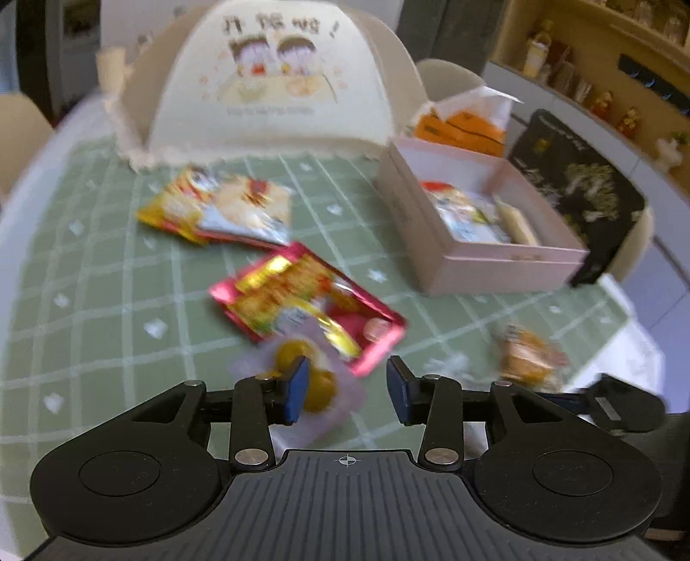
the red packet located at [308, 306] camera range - 0.241 metres.
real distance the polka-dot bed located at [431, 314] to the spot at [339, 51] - Can't see any polka-dot bed.
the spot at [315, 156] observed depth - 0.427 metres.
